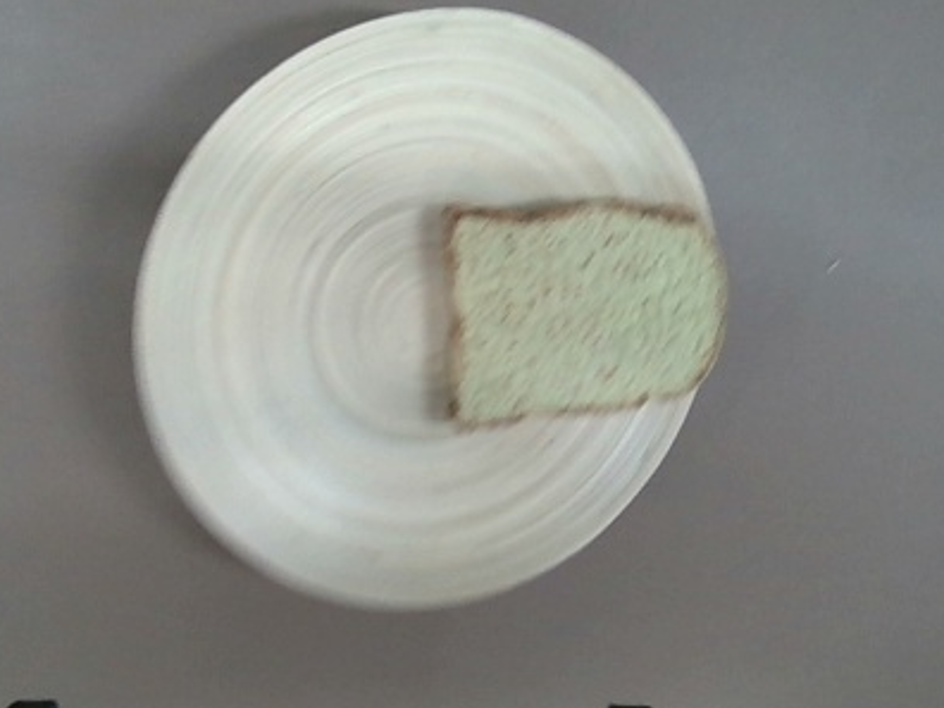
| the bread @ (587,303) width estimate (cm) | 14.2 |
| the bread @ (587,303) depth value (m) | 0.480 |
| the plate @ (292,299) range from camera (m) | 0.462 |
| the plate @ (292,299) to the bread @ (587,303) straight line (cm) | 15.2 |
